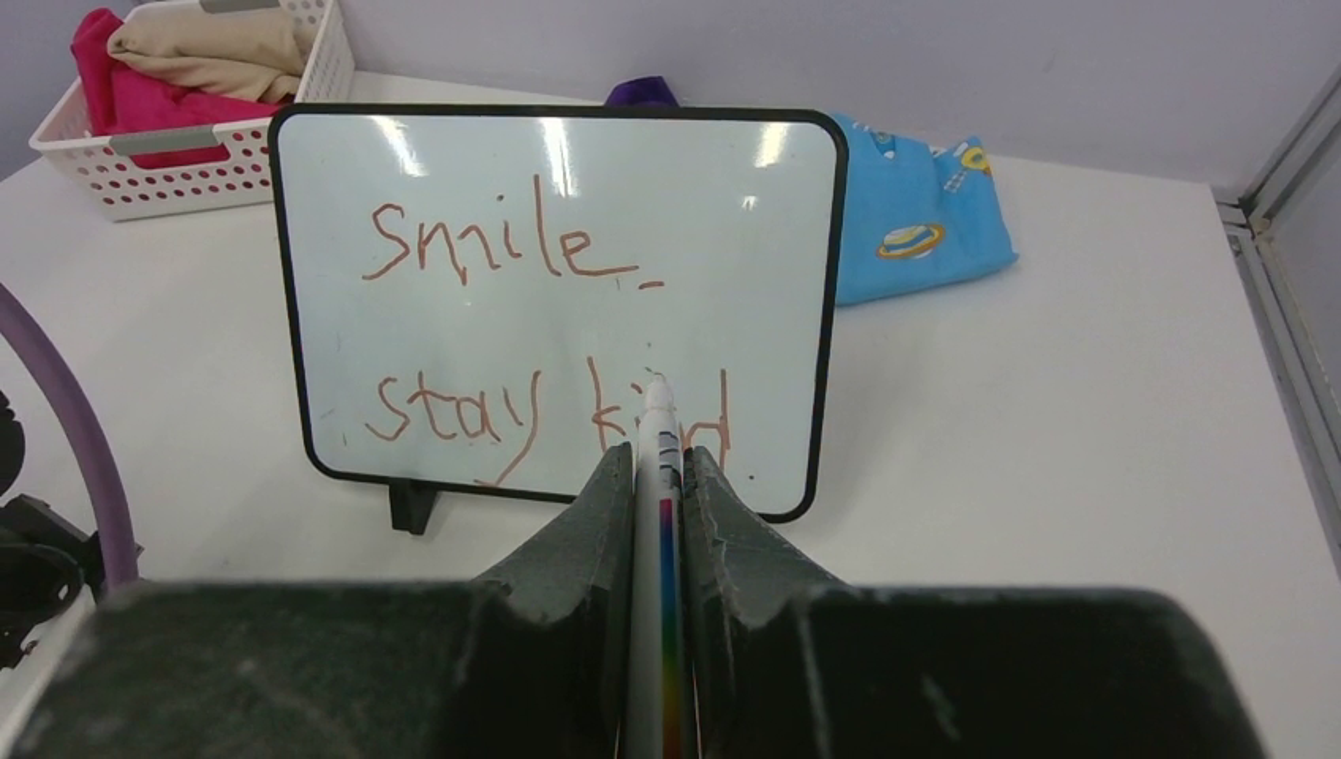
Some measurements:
From the viewpoint of this photo, the marker is 9 cm away.
Taking its longest dimension, the whiteboard measures about 29 cm.
The whiteboard is roughly 21 cm across.
The real-world distance between the whiteboard at 543,253 and the marker at 668,718 is approximately 29 cm.
The whiteboard sits 35 cm from the camera.
